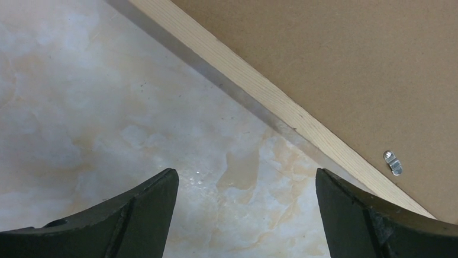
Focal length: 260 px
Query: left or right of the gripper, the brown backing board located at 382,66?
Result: right
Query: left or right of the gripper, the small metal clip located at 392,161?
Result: right
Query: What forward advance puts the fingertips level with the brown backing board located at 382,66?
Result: about 7.2 cm
